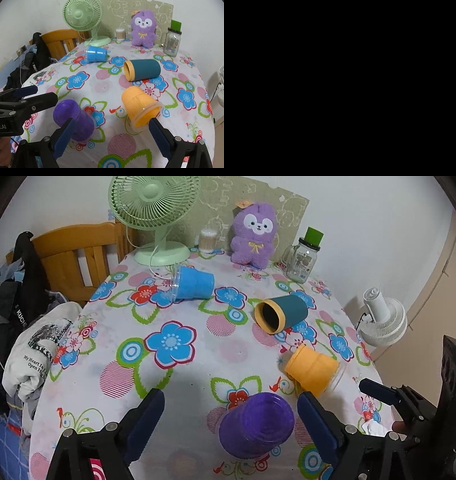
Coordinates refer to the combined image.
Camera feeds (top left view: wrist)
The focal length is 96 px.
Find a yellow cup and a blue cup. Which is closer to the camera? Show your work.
Yellow cup: at (140, 108), depth ≈ 15.7 cm
Blue cup: at (96, 53), depth ≈ 33.6 cm
Comparison: 15.7 < 33.6
Closer to the camera: yellow cup
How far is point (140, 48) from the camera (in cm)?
44.3
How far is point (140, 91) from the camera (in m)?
0.194
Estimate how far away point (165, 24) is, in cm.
37.7
